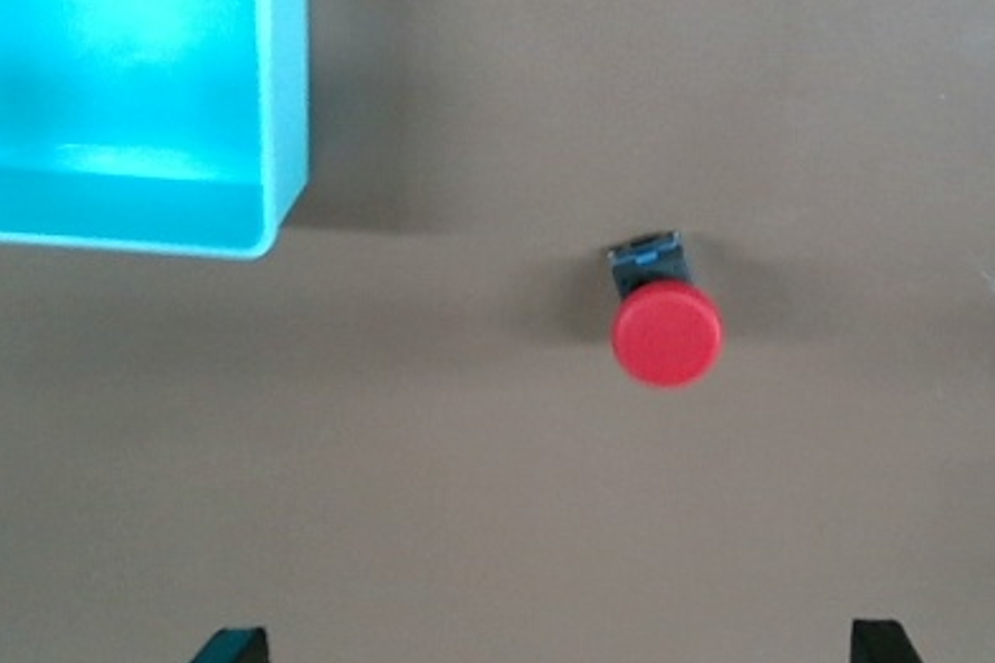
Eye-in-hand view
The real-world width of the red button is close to 0.037 metres.
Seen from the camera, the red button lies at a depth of 0.338 metres.
